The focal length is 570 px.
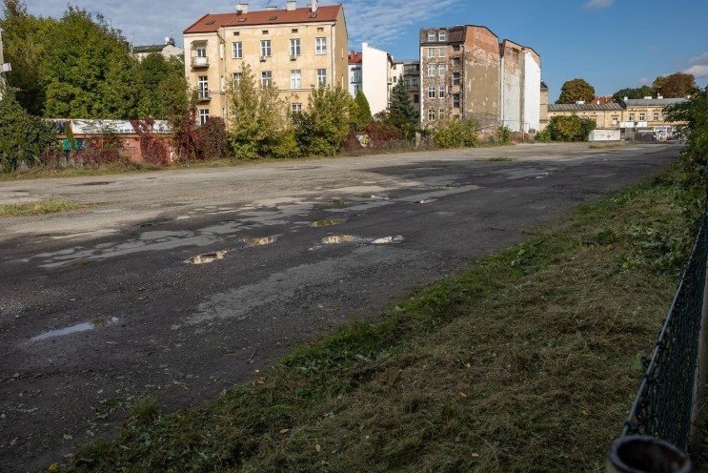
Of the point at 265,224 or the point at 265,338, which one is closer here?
the point at 265,338

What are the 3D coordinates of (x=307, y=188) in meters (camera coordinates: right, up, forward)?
(-1.53, 1.57, 18.39)

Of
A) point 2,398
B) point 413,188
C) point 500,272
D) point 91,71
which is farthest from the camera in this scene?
point 91,71

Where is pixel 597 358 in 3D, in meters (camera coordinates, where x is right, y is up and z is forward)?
(1.81, -0.90, 4.30)

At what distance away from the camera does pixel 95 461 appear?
327 cm

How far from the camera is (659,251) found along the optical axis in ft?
24.4

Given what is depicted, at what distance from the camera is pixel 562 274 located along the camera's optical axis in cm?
687

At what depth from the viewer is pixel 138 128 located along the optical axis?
109 ft

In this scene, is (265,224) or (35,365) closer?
(35,365)

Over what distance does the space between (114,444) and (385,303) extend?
3.47m

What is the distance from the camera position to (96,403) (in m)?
4.02

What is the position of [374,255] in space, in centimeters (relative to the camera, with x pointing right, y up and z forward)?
(30, -28, 871)

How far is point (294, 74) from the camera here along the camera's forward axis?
191ft

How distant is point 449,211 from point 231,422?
9.97 meters

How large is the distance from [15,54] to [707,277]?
54.5 m

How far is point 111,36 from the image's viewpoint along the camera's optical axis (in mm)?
55899

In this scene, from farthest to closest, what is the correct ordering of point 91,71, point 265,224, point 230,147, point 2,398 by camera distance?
point 91,71 > point 230,147 > point 265,224 > point 2,398

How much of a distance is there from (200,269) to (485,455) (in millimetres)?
5626

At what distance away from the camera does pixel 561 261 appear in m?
7.67

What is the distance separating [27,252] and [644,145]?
6438 cm

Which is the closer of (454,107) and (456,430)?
(456,430)

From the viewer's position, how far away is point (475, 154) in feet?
135

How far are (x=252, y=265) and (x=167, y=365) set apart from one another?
3.50 meters
